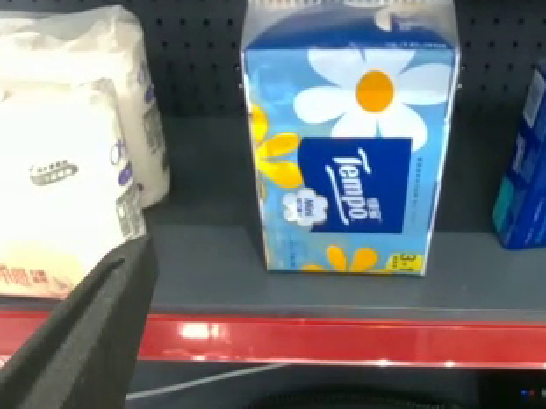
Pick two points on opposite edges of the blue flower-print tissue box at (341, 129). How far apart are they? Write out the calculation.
Physical size ≈ 13.1 cm
Opposite edges: (249, 119), (446, 142)
Size in pixels = √((446 - 249)² + (142 - 119)²) = 198 px
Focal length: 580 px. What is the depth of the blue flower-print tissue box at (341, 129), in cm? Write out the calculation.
Distance = focal length · physical size / size in pixels = 580 · 13.1 / 198 = 38.4 cm
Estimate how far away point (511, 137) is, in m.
0.624
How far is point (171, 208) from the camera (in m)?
0.548
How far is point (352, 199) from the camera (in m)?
0.426
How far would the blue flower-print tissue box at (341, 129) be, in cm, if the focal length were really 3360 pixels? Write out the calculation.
Distance = focal length · physical size / size in pixels = 3360 · 13.1 / 198 = 222.3 cm
